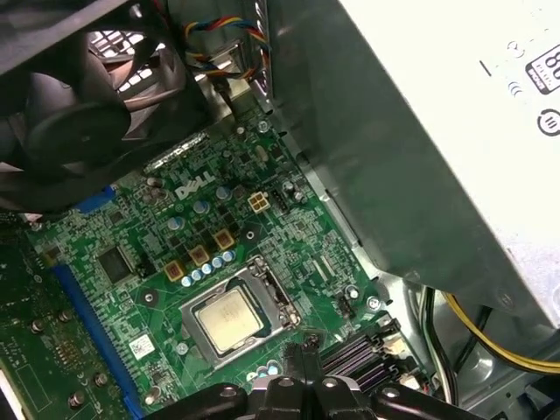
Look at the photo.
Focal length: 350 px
Q: How far is the grey box at (x=420, y=131) from where the picture was taken?
A: 3.3 in
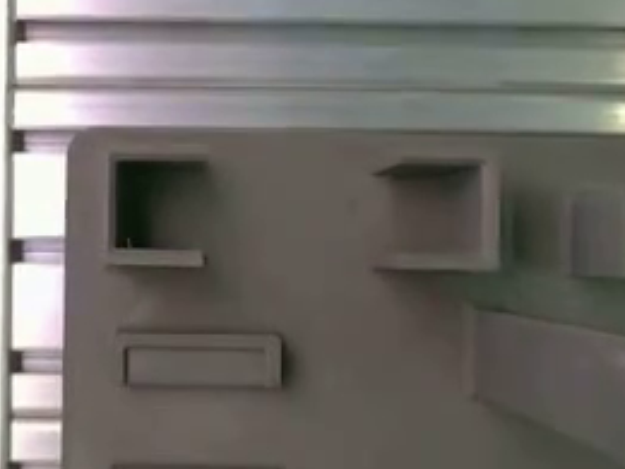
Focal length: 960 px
Q: How far is the grey fixture at (x=361, y=429) from where the picture was taken?
A: 13.6 in
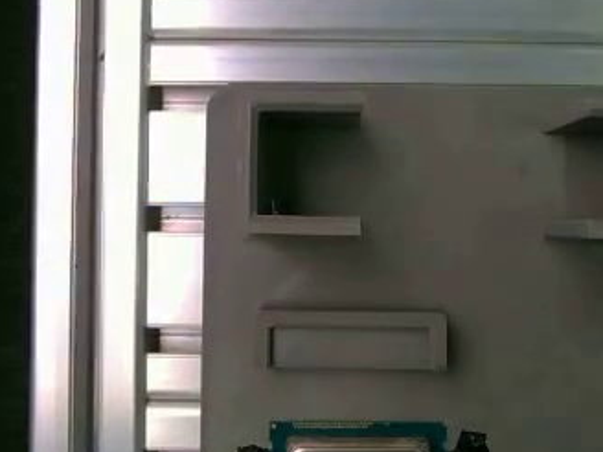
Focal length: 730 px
Q: How far is the grey holder block at (x=539, y=348) from where the picture was taken?
A: 9.3 in
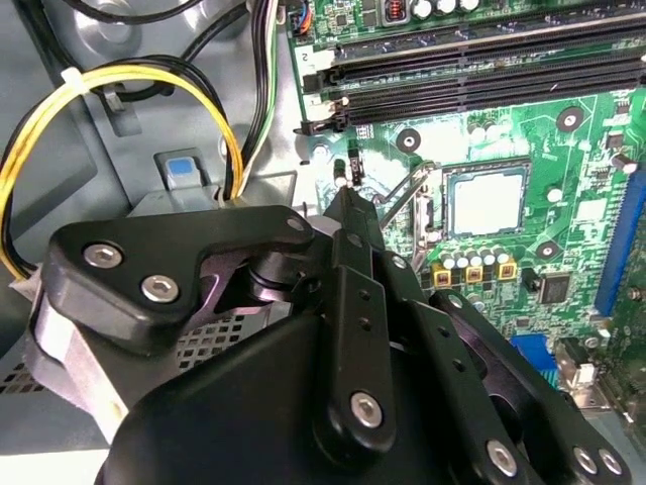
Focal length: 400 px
Q: How far is the cpu at (x=488, y=198) from where the picture was taken?
A: 8.0 in
